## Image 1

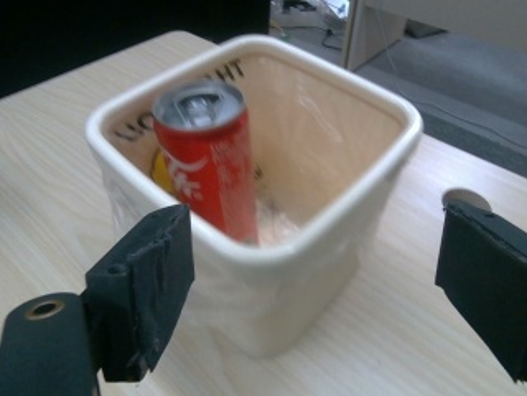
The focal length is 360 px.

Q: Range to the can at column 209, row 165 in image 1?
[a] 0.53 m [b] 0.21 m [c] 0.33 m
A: b
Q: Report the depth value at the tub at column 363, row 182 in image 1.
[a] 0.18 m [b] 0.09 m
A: a
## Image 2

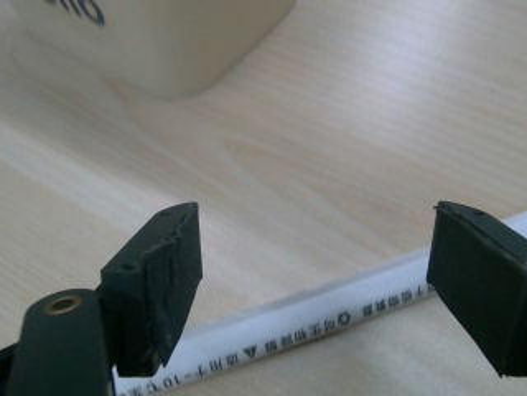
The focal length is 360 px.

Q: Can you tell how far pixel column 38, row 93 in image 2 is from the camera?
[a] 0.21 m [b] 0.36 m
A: a
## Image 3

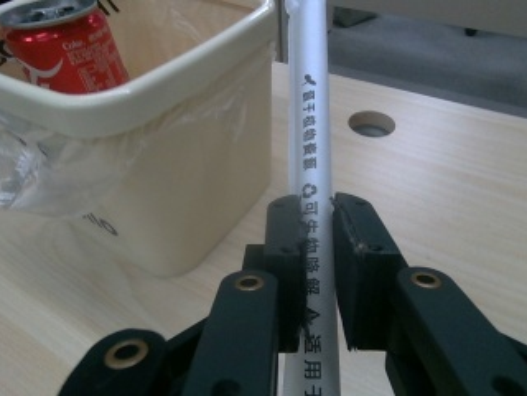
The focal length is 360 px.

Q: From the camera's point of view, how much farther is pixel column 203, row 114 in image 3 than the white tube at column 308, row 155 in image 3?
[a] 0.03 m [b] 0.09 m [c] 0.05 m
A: b
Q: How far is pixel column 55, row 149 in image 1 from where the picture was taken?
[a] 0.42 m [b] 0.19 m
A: a
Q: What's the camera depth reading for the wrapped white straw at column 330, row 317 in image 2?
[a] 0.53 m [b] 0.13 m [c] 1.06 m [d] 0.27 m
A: b
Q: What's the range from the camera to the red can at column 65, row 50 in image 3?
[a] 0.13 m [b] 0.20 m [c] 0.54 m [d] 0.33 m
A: b
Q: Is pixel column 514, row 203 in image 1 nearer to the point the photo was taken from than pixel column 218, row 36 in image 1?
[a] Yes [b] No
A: a
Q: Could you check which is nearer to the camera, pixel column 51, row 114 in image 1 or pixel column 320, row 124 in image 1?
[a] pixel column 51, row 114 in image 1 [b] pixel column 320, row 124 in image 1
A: b
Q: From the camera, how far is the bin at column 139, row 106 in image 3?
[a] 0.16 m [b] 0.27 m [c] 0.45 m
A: a
